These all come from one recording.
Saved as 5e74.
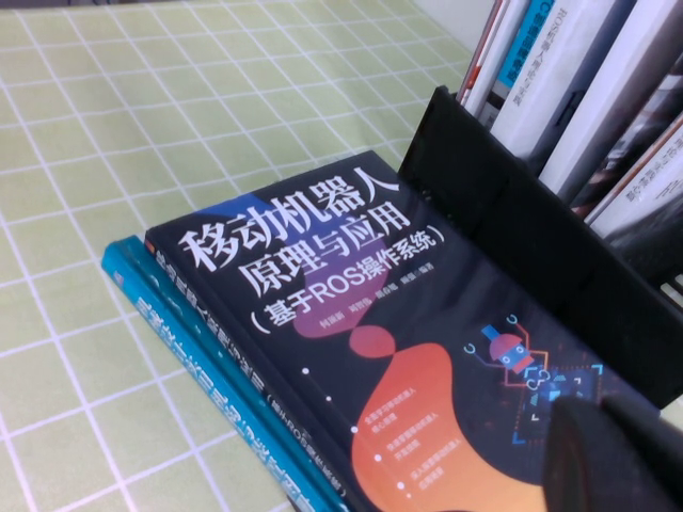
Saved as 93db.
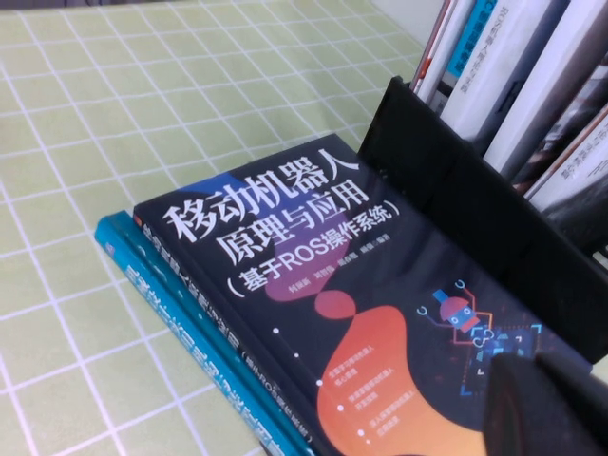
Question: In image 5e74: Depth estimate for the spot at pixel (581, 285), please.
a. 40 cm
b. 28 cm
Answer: a

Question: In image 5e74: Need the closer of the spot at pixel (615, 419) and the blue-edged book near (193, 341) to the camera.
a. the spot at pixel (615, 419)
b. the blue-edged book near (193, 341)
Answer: a

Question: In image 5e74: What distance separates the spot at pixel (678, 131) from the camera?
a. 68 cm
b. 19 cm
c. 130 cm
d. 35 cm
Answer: d

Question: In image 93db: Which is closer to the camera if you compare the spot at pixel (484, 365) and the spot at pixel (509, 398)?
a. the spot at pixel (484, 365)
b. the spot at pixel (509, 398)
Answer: b

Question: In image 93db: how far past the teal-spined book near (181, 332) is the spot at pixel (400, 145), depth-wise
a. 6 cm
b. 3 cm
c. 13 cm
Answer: c

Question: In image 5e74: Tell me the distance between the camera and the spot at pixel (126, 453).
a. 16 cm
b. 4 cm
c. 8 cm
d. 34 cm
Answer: d

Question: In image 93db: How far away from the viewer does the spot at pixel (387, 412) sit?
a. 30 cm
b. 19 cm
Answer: a

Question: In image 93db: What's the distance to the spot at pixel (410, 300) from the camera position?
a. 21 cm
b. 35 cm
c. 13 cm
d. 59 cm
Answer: b

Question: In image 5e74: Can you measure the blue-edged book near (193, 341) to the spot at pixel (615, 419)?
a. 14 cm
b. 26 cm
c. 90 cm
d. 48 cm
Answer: b

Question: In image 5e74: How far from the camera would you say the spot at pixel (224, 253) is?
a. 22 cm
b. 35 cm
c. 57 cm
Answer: b

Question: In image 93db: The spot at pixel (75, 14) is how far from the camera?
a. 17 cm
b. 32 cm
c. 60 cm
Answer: c

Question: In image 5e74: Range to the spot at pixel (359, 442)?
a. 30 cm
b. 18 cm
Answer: a

